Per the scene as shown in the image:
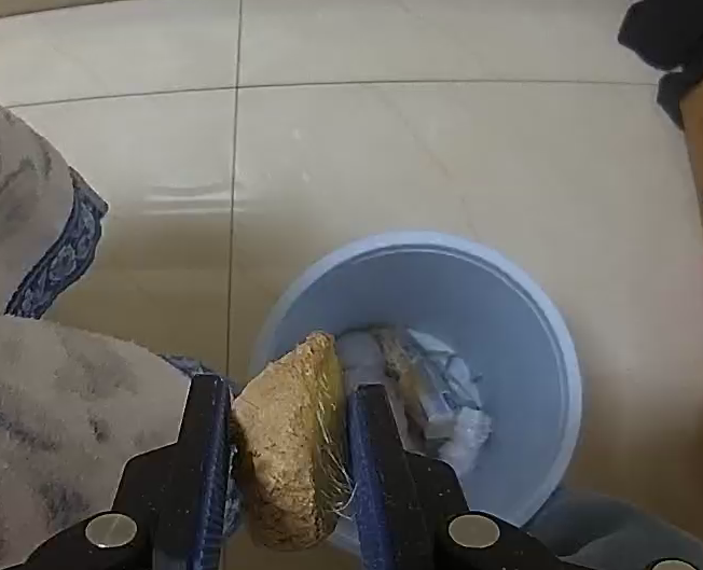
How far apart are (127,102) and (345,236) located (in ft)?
1.13

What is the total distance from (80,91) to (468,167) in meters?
0.53

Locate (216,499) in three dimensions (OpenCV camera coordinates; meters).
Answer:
(-0.019, 0.031, 0.090)

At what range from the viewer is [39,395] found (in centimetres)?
14.2

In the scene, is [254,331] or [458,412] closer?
[458,412]

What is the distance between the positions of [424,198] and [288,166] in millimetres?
169

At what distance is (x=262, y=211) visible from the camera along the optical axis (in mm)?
790

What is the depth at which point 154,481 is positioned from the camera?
92 millimetres

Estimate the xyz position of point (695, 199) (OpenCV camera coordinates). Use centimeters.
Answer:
(45.5, -10.2, 79.2)

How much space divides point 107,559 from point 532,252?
0.75m

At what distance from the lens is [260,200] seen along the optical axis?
793 mm

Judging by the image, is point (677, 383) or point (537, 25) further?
point (537, 25)

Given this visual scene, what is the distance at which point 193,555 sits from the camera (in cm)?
7.6

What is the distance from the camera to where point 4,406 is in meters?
0.13

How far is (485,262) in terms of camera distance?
0.50 m

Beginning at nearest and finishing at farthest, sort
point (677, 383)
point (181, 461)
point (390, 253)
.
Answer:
point (181, 461) < point (390, 253) < point (677, 383)

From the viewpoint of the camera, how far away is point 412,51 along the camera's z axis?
842 millimetres

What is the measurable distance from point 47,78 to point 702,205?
89.8cm

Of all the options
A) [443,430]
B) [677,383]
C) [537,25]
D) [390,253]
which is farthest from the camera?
[537,25]

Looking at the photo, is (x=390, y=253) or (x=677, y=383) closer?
(x=390, y=253)

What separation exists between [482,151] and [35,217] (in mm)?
620

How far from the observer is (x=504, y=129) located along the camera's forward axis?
816 mm

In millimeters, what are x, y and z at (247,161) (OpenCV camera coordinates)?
(-127, -152, 805)
